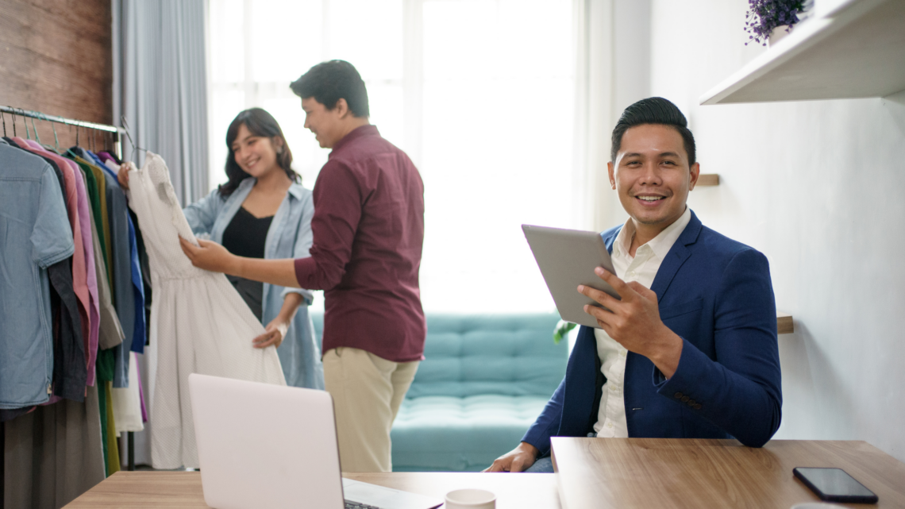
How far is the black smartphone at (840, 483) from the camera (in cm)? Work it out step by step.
Edge pixels: (792, 470), (877, 501)
True size across the view: about 12.7 cm
Size in the image = sqrt((877 - 792)^2 + (501 - 470)^2) = 90 px
Focal length: about 630 px
Depth = focal length * true size / size in the image = 630 * 12.7 / 90 = 88.9 cm
